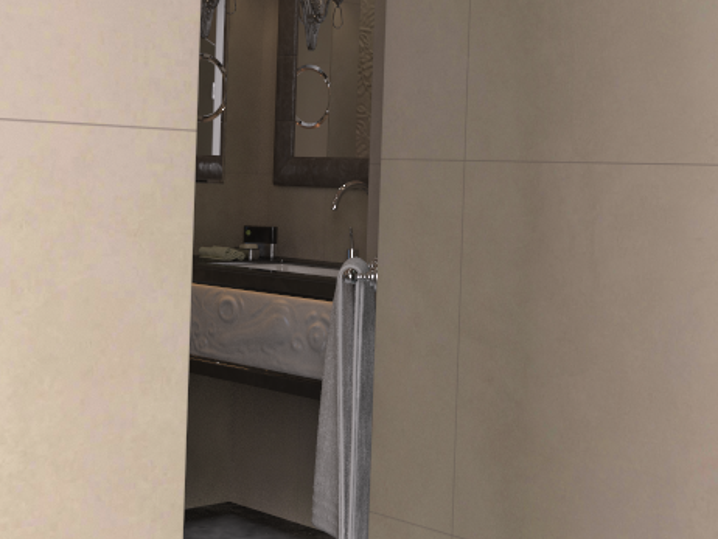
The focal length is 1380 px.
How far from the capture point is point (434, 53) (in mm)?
2367

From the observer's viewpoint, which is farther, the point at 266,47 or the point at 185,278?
the point at 266,47

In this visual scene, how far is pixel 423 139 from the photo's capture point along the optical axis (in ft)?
7.84

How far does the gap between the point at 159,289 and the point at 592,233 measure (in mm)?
1089

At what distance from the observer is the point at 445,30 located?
7.71 ft

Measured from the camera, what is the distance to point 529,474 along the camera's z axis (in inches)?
88.1

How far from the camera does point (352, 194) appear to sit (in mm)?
4446

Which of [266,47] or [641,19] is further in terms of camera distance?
[266,47]

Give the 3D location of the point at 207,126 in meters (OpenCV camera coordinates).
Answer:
(-0.51, -0.48, 4.62)

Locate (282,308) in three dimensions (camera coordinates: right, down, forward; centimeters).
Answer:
(-22, 11, 390)

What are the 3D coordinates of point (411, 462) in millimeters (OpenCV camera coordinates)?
(90, 334, 2431)

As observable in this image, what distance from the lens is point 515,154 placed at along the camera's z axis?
2.24m

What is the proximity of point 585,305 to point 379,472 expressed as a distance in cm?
55

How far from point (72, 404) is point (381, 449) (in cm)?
139

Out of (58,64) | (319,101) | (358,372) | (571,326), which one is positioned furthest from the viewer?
(319,101)

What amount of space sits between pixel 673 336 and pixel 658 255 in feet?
0.39

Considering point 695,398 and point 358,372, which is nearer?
point 695,398

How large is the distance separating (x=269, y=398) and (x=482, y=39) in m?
2.54

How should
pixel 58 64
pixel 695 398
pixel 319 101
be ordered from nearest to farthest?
pixel 58 64 → pixel 695 398 → pixel 319 101

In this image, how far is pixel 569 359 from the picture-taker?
7.13 ft

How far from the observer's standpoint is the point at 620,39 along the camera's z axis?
2.08 m

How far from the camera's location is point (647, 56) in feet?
6.73

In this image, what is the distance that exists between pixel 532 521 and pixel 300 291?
65.7 inches
